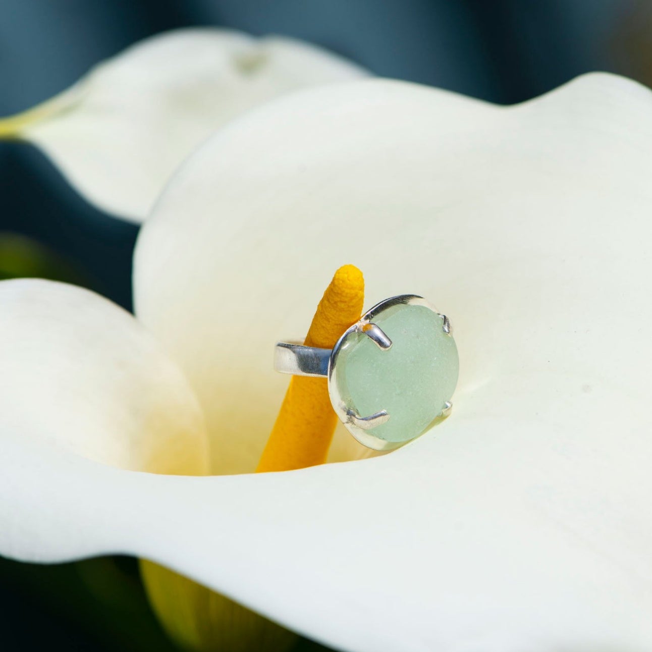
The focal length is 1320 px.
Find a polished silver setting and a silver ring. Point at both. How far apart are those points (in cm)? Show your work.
Polished silver setting: at (328, 368), depth ~ 17.0 cm
Silver ring: at (384, 371), depth ~ 16.5 cm
Offset across the image ~ 0.7 cm
Depth offset = 17.0 - 16.5 = 0.5 cm
Total distance = sqrt(offset across the image**2 + depth offset**2) = sqrt(0.7**2 + 0.5**2) = 0.9 cm
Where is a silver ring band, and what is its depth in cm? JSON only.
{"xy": [301, 360], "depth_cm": 17.3}
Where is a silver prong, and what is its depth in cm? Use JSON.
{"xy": [367, 419], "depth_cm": 16.6}
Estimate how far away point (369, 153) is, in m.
0.193
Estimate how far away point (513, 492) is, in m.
0.139
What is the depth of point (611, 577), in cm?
13.2
